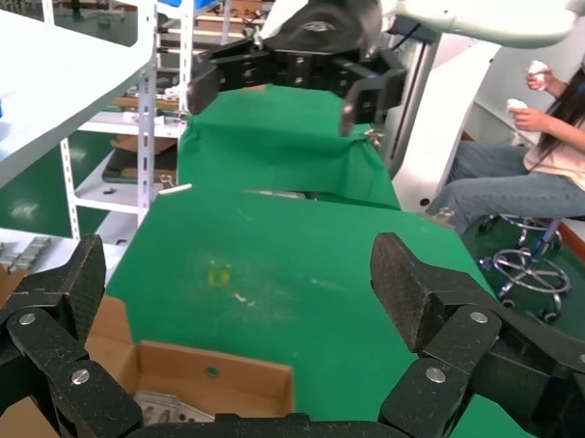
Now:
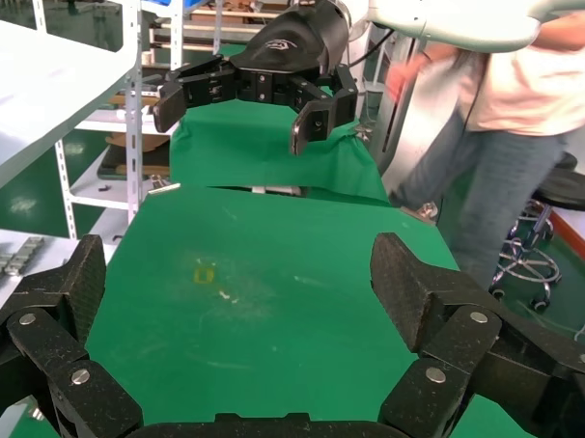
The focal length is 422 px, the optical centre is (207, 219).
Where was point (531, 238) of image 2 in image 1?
[541, 248]
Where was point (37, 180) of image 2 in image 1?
[39, 183]
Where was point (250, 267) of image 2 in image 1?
[266, 270]
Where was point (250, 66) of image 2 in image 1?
[286, 47]
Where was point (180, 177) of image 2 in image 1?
[189, 178]
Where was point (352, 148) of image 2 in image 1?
[363, 152]
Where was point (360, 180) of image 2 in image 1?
[371, 185]
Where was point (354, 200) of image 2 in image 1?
[365, 205]
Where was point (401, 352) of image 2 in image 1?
hidden
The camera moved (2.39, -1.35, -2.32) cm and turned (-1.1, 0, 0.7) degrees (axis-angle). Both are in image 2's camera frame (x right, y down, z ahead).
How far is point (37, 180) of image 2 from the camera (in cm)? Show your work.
Match in image 1: (39, 183)
Lens distortion: small
Corrected for the turn = (39, 183) rotated by (1.1, 0, -0.7) degrees = (38, 177)
Disparity in y = 177 - 180 = -3 px, too small to triangulate
Depth ~ 238.9 cm
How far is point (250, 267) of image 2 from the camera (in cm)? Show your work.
Match in image 1: (266, 270)
Lens distortion: small
Corrected for the turn = (266, 270) rotated by (1.1, 0, -0.7) degrees = (266, 261)
Disparity in x = 266 - 250 = 16 px
Pixels from centre = 266 - 207 = 59 px
Depth = (focal length * move right - pixels from centre * move ahead) / disparity = (422 * 2.39 - 59 * (-2.32)) / 16 = (1008.58 - (-136.88)) / 16 = 1145.46 / 16 = 71.6 cm
